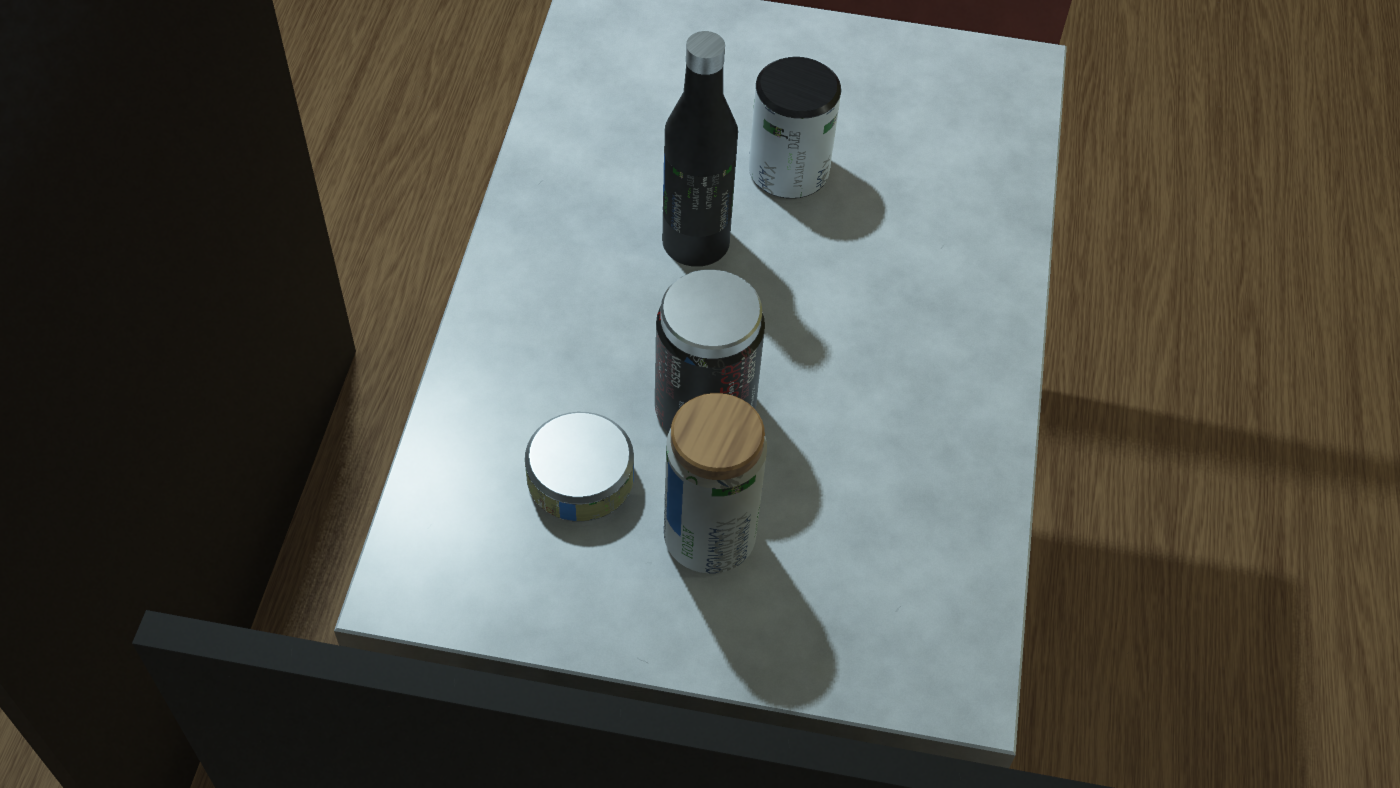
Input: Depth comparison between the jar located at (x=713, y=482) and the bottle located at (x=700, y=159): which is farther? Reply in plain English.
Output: The bottle is further.
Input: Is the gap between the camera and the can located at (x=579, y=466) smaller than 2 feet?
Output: nope
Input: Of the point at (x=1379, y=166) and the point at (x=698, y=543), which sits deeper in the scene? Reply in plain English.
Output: The point at (x=1379, y=166) is deeper.
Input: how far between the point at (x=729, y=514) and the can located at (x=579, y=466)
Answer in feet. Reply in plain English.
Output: That's roughly 0.5 feet.
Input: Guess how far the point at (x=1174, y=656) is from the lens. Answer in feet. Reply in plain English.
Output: Around 6.7 feet.
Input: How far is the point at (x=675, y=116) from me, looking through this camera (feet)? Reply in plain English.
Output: Maybe 4.2 feet.
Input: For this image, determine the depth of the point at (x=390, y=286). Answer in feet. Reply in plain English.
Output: The point at (x=390, y=286) sits about 7.7 feet away.
